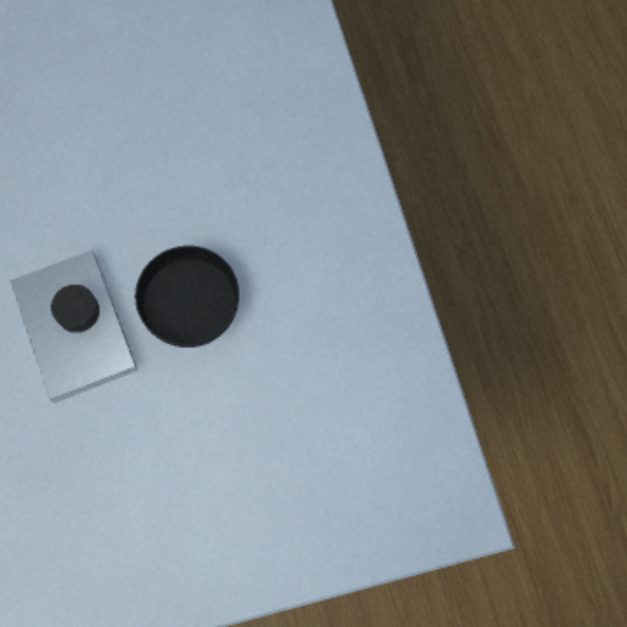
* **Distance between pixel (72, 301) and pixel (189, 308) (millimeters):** 85
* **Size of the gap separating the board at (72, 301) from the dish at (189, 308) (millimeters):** 16
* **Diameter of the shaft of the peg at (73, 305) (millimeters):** 32
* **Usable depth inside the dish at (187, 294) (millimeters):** 19
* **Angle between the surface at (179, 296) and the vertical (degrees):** 90
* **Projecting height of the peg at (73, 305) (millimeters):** 15
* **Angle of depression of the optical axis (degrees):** 73
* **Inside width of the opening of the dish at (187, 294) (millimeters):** 73
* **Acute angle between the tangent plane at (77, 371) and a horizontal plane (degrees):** 0
